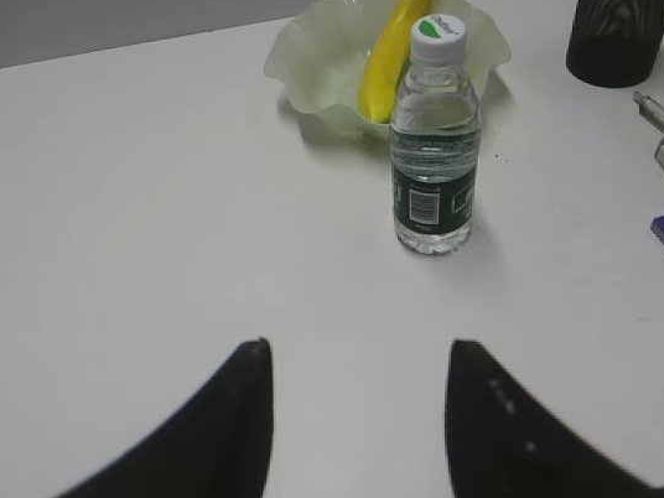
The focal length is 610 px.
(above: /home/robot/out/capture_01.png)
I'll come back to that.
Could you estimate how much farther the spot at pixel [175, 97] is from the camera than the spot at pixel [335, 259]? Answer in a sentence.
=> The depth gap between the spot at pixel [335, 259] and the farther spot at pixel [175, 97] is 15.5cm.
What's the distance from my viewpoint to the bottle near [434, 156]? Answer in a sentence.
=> As far as I can tell, the bottle near [434, 156] is 37.6cm from the camera.
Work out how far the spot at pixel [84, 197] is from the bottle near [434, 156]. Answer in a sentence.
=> The distance of the spot at pixel [84, 197] from the bottle near [434, 156] is about 31.5cm.
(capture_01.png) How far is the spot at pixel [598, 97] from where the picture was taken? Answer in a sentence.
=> The camera is separated from the spot at pixel [598, 97] by 54.9cm.
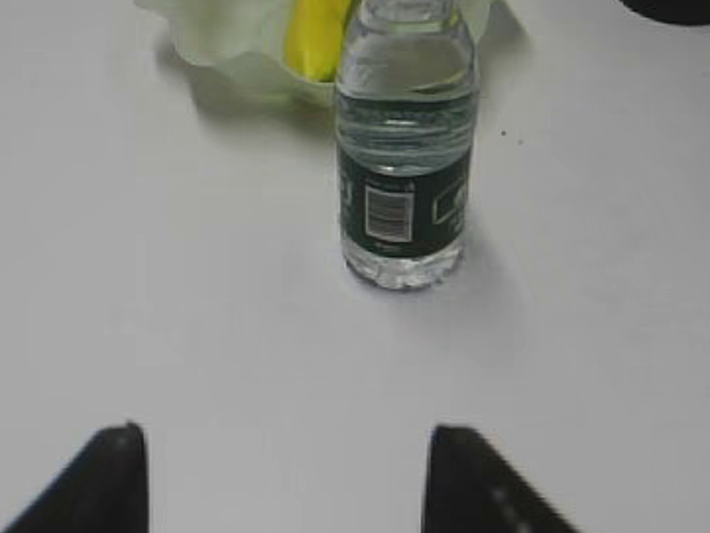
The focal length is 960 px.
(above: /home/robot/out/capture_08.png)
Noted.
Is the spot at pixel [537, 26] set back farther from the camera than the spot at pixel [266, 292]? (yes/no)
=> yes
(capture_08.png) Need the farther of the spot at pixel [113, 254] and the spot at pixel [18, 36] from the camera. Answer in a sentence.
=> Depth comparison of the spot at pixel [113, 254] and the spot at pixel [18, 36]: the farther is the spot at pixel [18, 36].
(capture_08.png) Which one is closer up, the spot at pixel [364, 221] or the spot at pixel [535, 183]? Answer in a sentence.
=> In the depth comparison of the spot at pixel [364, 221] and the spot at pixel [535, 183], the closer one is the spot at pixel [364, 221].
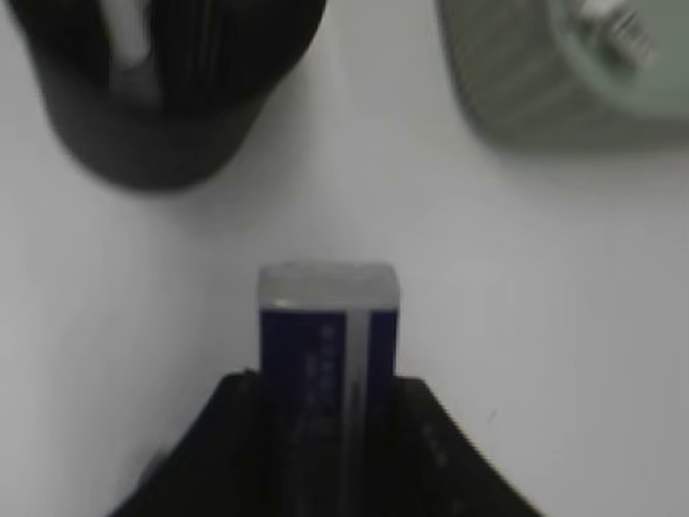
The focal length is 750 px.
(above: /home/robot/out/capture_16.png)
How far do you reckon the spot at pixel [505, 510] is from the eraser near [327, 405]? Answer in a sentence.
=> As the crow flies, the spot at pixel [505, 510] to the eraser near [327, 405] is 3.8cm.
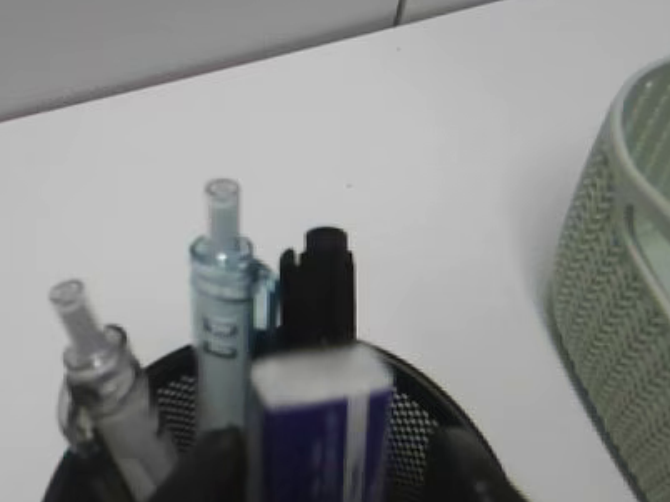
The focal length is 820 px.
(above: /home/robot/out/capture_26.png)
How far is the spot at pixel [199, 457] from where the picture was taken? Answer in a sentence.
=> The range from the camera to the spot at pixel [199, 457] is 10.5cm.
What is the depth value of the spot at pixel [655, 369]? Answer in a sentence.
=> The camera is separated from the spot at pixel [655, 369] by 22.0cm.
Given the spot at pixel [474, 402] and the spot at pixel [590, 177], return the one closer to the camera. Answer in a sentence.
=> Checking the spot at pixel [474, 402] against the spot at pixel [590, 177], the one with less depth is the spot at pixel [590, 177].
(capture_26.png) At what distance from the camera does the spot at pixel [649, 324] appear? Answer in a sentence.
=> The range from the camera to the spot at pixel [649, 324] is 21.6cm.
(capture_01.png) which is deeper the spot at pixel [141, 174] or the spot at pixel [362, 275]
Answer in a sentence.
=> Between the spot at pixel [141, 174] and the spot at pixel [362, 275], the one lying at greater depth is the spot at pixel [141, 174].
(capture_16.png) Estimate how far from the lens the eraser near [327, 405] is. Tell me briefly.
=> The eraser near [327, 405] appears at a camera distance of 11.6cm.
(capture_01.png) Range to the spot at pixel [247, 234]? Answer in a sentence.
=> The spot at pixel [247, 234] appears at a camera distance of 48.3cm.
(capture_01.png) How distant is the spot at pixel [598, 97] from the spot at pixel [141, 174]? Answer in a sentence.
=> The segment joining the spot at pixel [141, 174] and the spot at pixel [598, 97] has a length of 41.8cm.
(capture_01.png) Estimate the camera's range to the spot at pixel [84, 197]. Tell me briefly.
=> The spot at pixel [84, 197] is at a depth of 52.9cm.
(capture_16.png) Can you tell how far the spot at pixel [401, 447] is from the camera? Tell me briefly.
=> The depth of the spot at pixel [401, 447] is 10.0cm.
